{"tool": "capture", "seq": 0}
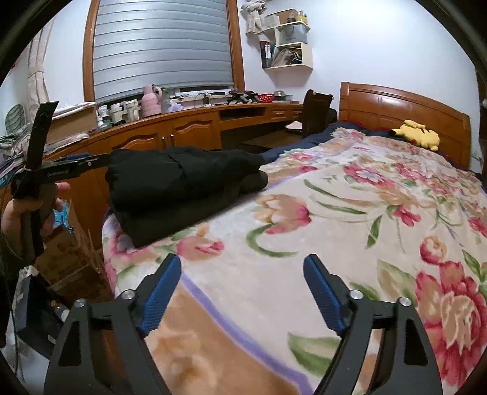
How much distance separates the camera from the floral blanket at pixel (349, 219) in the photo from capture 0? About 28.3 cm.
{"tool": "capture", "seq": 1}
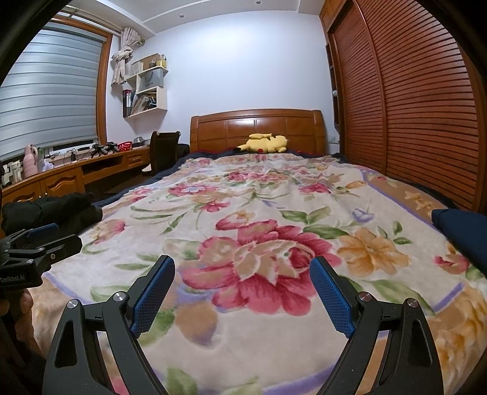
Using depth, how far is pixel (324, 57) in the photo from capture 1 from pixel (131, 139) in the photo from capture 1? About 219.9 cm.
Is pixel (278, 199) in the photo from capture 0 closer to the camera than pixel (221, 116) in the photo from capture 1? Yes.
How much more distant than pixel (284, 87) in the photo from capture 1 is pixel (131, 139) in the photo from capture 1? About 24.0 cm.
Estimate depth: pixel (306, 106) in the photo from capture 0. About 109.3 cm.
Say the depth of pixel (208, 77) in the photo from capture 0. About 139.6 cm.
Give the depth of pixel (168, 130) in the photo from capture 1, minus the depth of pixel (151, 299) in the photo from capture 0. 159.3 cm.
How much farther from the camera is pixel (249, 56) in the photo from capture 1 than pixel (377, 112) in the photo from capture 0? 43.9 cm.
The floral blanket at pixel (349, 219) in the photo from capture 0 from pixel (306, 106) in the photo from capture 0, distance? About 109.4 cm.
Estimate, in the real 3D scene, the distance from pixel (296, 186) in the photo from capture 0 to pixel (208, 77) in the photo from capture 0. About 155.3 cm.
